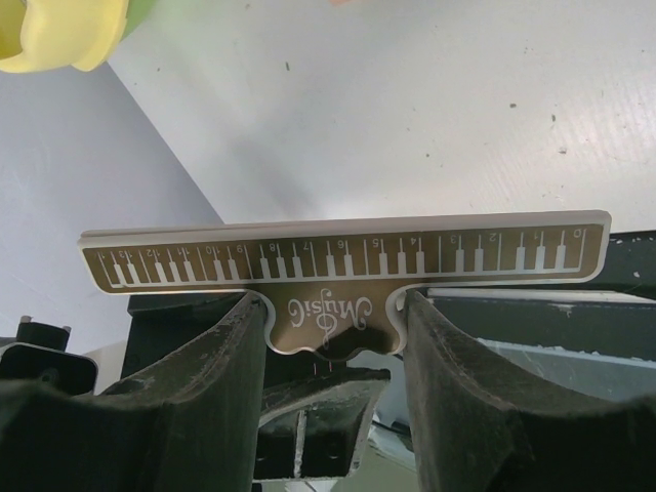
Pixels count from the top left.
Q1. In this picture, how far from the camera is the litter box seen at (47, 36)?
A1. 40.4 centimetres.

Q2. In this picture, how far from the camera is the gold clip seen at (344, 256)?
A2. 12.6 centimetres.

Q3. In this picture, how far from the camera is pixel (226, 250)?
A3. 13.0 centimetres.

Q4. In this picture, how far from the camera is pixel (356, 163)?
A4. 44.4 centimetres.

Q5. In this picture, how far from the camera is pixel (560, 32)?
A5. 25.1 centimetres.

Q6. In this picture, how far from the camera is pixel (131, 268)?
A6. 13.5 centimetres.

